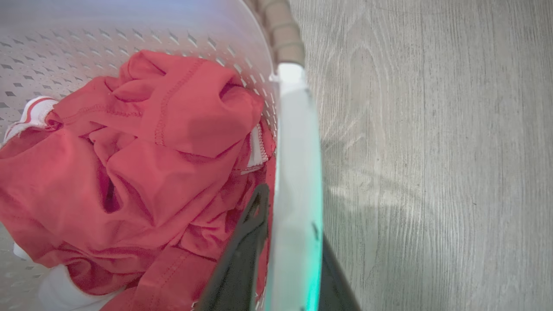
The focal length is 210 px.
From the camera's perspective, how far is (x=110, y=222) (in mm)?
145

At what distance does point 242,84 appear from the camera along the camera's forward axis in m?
0.146

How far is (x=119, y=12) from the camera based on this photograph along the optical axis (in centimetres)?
12.7

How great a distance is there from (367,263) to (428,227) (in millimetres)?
75

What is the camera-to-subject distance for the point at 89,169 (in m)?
0.149

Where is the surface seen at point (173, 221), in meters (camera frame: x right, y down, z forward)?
(-0.075, 0.049, 0.155)

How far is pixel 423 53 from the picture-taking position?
24.2 centimetres

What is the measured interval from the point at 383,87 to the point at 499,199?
16.9 centimetres

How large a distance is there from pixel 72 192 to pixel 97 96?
0.230ft

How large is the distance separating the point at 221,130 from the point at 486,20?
33.4cm

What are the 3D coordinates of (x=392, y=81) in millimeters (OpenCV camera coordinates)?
(136, -84, 244)

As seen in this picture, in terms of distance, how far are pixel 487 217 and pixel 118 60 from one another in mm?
369

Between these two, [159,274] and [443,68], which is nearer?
[159,274]

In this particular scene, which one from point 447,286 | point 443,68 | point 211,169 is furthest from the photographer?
point 443,68

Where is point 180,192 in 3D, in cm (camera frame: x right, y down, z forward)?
(-6.4, 2.6, 14.4)

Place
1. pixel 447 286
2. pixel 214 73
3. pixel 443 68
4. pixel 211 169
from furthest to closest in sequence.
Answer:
pixel 443 68, pixel 447 286, pixel 211 169, pixel 214 73

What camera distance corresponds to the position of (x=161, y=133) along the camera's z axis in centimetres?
12.8

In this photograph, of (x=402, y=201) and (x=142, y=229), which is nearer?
(x=142, y=229)

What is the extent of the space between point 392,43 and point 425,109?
0.283 feet

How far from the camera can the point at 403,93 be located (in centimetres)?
24.1

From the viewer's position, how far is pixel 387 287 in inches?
8.62

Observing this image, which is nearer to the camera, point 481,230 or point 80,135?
point 80,135

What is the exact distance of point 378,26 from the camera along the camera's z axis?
253 mm
